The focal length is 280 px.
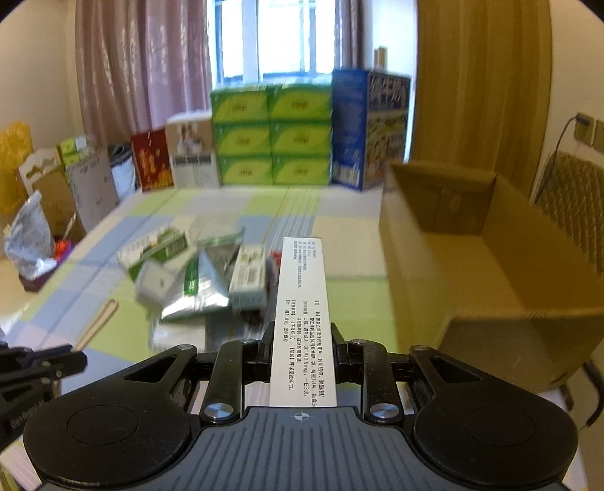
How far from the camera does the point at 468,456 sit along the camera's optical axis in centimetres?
3.8

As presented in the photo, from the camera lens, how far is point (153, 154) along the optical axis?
23.94 inches

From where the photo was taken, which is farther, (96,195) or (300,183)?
(96,195)

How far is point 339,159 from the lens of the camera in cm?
61.2

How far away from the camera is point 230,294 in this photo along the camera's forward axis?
30.0cm

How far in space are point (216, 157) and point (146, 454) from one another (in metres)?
0.667

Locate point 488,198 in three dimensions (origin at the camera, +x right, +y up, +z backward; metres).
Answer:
(0.332, 0.113, -0.414)

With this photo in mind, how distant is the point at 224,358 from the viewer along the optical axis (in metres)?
0.084

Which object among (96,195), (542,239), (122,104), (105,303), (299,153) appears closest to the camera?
(542,239)

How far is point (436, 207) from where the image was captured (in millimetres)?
442

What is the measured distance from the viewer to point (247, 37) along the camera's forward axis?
1263mm

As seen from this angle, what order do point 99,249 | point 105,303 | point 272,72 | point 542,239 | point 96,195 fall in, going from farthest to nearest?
point 272,72 > point 96,195 > point 99,249 > point 105,303 > point 542,239

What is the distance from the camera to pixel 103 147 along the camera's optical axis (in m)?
1.107

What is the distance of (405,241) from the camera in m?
0.274

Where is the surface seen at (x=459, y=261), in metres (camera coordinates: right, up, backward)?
(0.257, 0.002, -0.411)

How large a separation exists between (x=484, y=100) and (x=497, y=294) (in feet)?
1.978

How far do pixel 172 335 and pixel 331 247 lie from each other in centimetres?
27.8

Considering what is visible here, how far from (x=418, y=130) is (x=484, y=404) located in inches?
30.46

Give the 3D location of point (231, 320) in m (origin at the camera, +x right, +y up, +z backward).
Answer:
(-0.083, -0.070, -0.329)

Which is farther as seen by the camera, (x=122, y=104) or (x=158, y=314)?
(x=122, y=104)

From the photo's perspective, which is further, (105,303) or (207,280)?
(105,303)

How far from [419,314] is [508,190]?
315 mm

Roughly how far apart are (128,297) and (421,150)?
2.515 feet
